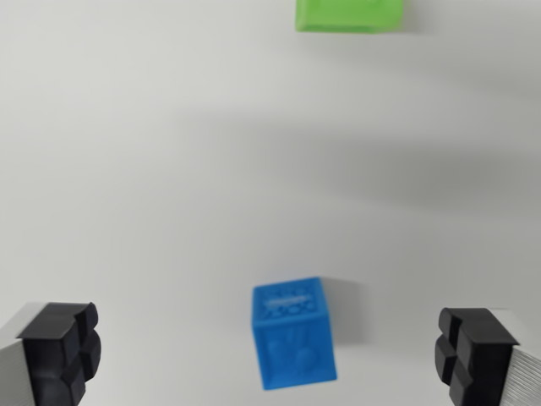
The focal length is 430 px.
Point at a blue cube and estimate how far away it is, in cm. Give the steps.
Pixel: (290, 312)
Edges: (285, 283), (300, 384)
Span in pixels = sqrt((300 - 285)^2 + (384 - 283)^2) = 102 px
Real span: about 7.2 cm
Distance from the camera = focal length * real span / span in pixels = 430 * 7.2 / 102 = 30.4 cm
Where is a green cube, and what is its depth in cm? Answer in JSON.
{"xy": [324, 16], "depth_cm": 23.3}
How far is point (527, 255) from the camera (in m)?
0.330
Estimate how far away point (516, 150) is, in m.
0.306
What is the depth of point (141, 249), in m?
0.324
